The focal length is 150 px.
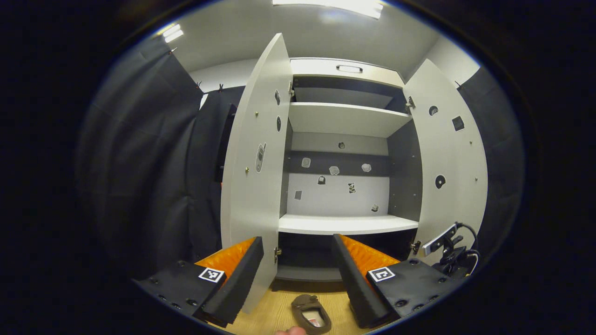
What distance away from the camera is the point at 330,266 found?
1.418 ft

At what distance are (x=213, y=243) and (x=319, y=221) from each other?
899mm

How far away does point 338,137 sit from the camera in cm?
69.9

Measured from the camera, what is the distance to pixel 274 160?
1.128 ft

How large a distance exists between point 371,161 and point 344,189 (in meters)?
0.209

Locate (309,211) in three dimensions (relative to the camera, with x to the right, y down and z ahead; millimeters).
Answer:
(60, 221, 669)

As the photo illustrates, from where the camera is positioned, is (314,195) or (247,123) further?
(314,195)

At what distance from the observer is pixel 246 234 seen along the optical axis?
19.2 cm

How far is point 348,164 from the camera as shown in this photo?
0.681m

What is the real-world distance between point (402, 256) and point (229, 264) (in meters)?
0.637

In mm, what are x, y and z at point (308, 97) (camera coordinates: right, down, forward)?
(63, -432, 704)

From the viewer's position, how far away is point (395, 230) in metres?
0.357

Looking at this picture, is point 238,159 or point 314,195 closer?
point 238,159

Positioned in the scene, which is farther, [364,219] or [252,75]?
[364,219]

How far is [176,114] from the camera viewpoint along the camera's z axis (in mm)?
701

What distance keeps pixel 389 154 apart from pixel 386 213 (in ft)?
1.128

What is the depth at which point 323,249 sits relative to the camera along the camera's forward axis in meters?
0.600

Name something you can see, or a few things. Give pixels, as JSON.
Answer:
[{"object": "stand", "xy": [447, 244]}]
